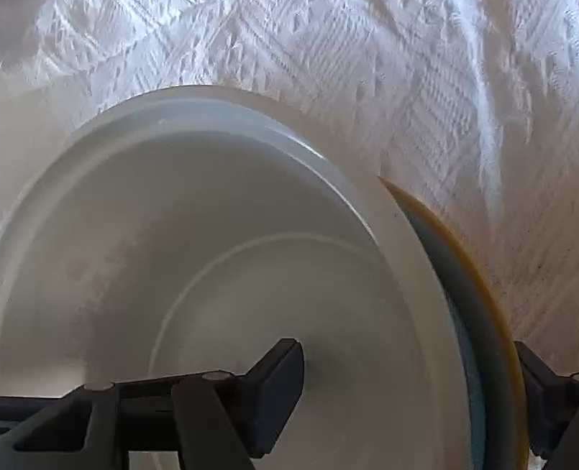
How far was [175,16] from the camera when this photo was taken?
34.2 cm

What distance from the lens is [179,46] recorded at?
335mm

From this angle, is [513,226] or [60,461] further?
[513,226]

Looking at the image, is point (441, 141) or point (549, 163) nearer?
point (549, 163)

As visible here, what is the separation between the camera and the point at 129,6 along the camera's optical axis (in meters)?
0.370

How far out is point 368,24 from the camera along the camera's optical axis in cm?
24.0

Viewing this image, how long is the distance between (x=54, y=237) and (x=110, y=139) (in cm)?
3.4

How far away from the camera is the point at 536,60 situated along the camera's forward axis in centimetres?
18.2

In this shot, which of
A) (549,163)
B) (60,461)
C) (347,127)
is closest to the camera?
(60,461)

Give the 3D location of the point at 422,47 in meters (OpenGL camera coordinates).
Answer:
(0.056, 0.082, -0.218)

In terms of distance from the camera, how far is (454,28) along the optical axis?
209 millimetres

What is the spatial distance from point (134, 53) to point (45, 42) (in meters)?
0.116

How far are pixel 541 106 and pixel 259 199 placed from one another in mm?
112

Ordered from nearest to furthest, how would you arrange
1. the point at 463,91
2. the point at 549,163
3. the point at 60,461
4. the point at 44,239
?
the point at 60,461 → the point at 44,239 → the point at 549,163 → the point at 463,91

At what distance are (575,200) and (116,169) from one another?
0.478 feet

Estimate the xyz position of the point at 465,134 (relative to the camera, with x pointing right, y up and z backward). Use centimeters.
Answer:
(6.7, 3.9, -19.6)

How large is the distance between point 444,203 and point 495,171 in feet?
0.076

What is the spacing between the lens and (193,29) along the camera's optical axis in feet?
1.080

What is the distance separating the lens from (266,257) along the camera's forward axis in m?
0.149

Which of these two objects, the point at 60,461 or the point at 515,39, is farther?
the point at 515,39

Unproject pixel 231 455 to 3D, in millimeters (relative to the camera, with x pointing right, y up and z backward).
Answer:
(-9, -30, -70)

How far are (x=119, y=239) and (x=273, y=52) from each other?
0.542 ft

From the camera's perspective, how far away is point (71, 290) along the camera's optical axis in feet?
0.488
